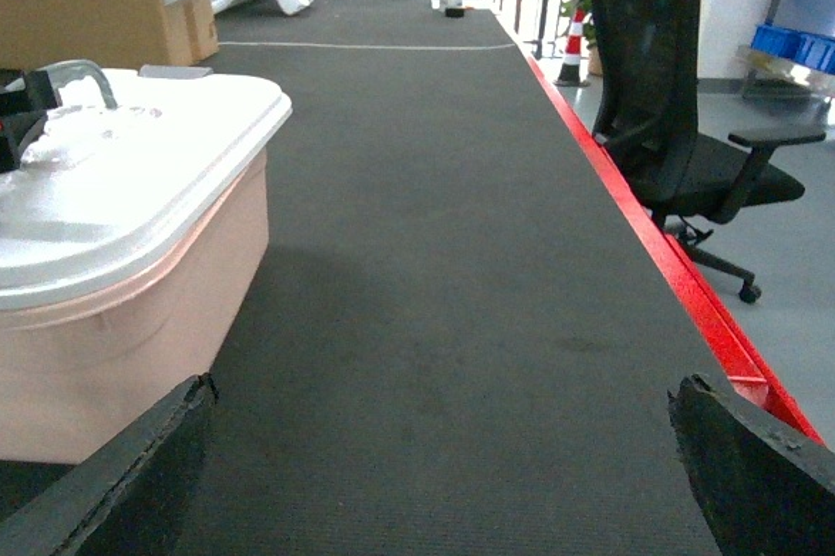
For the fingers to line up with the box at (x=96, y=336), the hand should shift 5.9in to the left.
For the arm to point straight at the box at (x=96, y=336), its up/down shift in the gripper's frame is 3.7in down.
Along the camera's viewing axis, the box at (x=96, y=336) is 10.5in out.
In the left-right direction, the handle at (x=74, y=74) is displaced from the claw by 8.9in to the left.
